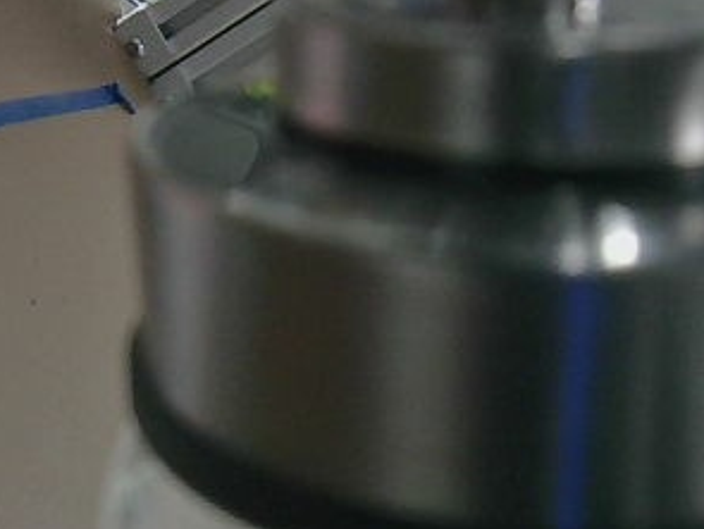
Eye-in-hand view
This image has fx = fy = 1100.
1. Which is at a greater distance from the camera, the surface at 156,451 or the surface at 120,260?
The surface at 120,260 is the farther one.
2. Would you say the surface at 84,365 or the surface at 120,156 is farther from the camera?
The surface at 120,156 is farther.
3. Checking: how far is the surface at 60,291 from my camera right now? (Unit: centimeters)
I'd say 44 centimetres.
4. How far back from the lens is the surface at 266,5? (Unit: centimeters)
Looks like 56 centimetres.
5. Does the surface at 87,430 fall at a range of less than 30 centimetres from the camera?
no
